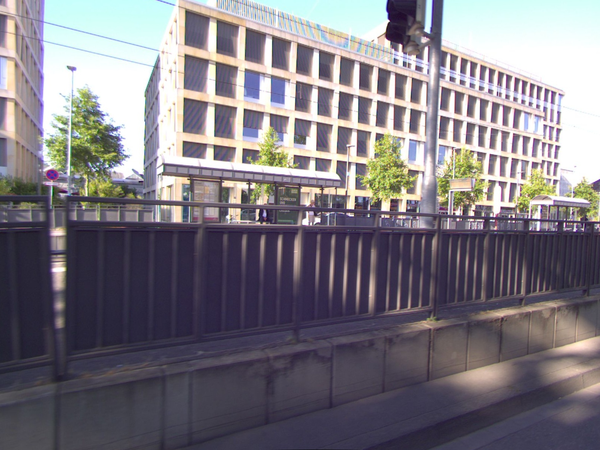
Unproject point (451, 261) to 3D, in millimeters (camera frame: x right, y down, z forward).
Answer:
(1451, 338, 3446)

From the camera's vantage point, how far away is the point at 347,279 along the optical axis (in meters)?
2.90

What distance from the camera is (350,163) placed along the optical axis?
140 feet

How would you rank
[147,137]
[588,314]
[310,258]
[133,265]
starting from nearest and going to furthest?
[133,265] → [310,258] → [588,314] → [147,137]

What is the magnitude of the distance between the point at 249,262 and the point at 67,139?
917 inches

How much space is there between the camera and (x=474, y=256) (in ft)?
11.8

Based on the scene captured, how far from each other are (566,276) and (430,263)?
248cm

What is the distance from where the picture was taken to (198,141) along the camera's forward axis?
34.8 metres

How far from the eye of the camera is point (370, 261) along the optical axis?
2.96m

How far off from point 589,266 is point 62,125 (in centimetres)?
2746

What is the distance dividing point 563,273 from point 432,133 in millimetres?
2695

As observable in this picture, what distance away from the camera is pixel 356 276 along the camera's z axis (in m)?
2.94

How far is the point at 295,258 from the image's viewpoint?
8.73 feet

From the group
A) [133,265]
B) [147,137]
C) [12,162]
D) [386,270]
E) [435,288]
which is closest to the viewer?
[133,265]

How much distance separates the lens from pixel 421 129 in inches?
141

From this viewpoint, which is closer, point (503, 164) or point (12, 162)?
point (12, 162)

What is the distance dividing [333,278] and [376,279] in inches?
14.8

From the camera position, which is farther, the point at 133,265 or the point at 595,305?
the point at 595,305

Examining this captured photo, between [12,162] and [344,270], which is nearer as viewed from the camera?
[344,270]

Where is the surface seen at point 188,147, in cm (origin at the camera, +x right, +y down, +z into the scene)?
(-1017, -686, 3449)

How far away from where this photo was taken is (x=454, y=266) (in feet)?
11.5

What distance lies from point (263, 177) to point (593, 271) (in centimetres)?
1335

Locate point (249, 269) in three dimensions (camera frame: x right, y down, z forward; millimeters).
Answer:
(-335, 288, 2521)
